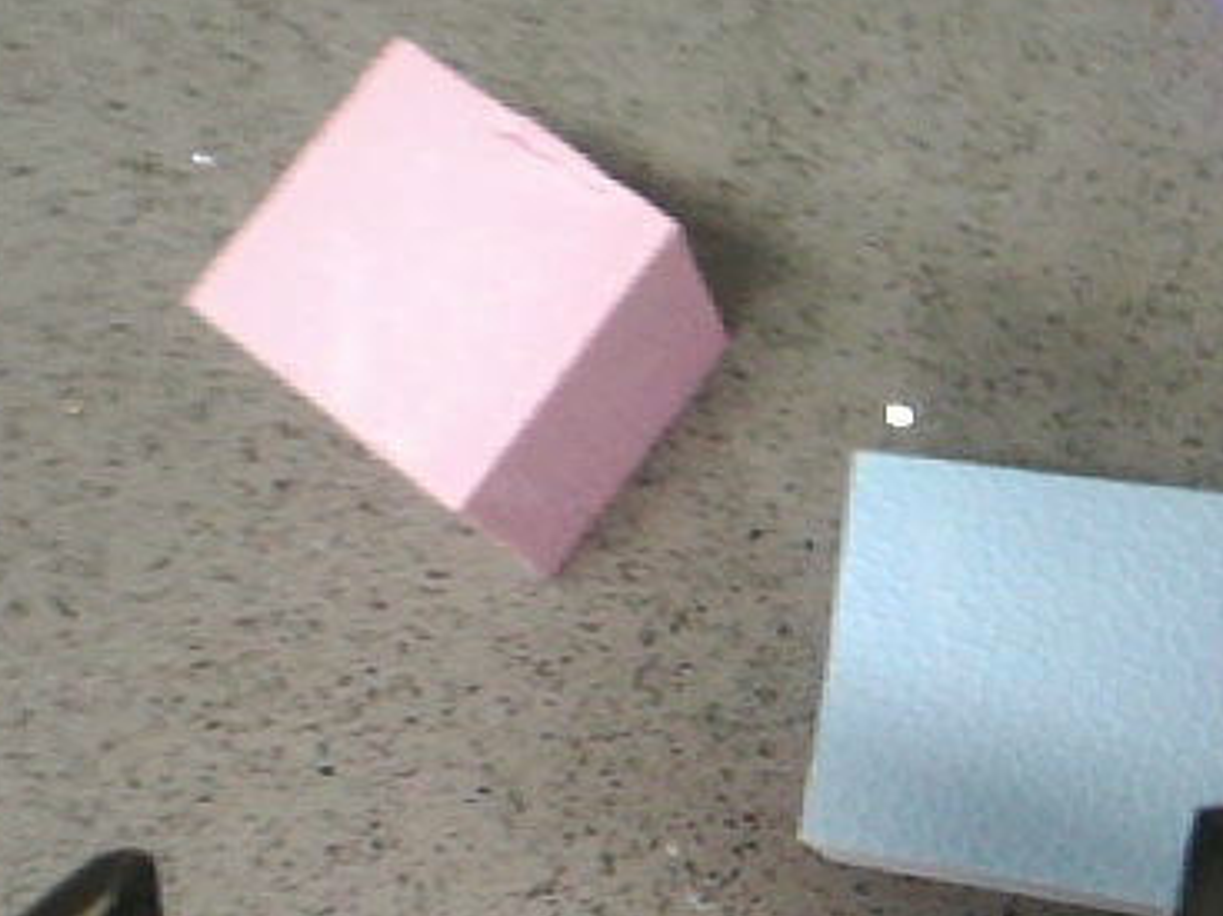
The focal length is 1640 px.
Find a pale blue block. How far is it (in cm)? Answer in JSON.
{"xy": [1044, 631], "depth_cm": 23.6}
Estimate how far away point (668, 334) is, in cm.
29.1
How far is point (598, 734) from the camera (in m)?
0.308
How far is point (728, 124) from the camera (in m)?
0.334
